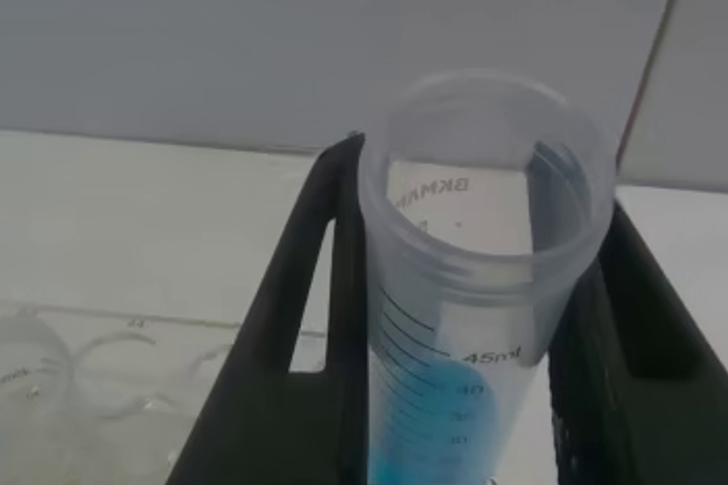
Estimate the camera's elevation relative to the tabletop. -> approx. 245 mm
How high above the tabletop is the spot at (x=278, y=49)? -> approx. 62 mm
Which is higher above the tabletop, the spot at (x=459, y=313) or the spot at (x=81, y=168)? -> the spot at (x=459, y=313)
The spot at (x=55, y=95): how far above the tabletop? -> approx. 19 mm
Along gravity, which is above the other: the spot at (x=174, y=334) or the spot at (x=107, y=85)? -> the spot at (x=107, y=85)
